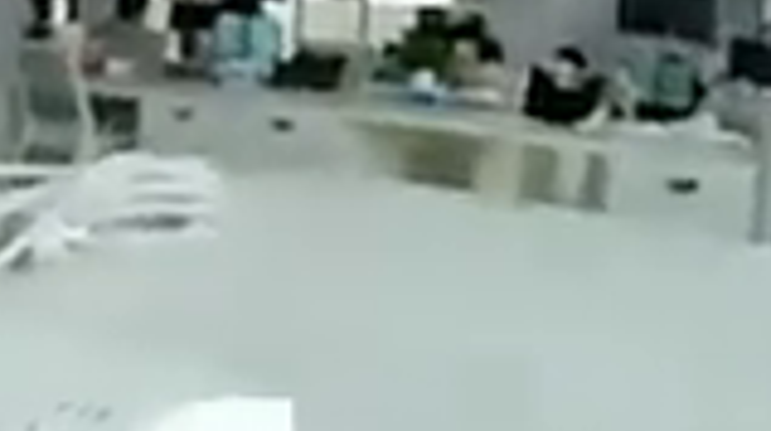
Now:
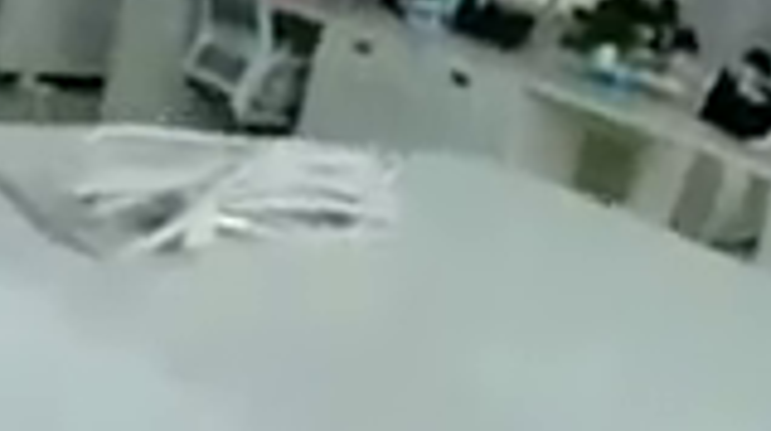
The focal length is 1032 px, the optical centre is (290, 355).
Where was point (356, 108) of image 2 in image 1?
hidden
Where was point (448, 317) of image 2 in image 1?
[296, 280]
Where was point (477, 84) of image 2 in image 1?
[299, 126]
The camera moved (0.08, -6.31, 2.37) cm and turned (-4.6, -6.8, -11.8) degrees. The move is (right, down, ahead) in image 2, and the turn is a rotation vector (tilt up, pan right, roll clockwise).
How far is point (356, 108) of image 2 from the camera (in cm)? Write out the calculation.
Same point in image 1: hidden, so can't triangulate
Estimated depth ≈ 314.0 cm
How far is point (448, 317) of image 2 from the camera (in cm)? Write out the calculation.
Same point in image 1: (296, 280)
Lens distortion: small
Without the rotation = (296, 280) rotated by (4.6, 6.8, 11.8) degrees = (443, 211)
Parallax in y = 211 - 317 = -106 px
Pixels from centre = 211 - 355 = -144 px
Depth = (focal length × move down - pixels from centre × move ahead) / parallax = (1032 × (-6.31) - (-144) × 2.37) / (-106) = (-6511.92 - (-341.28)) / (-106) = -6170.64 / (-106) = 58.2 cm
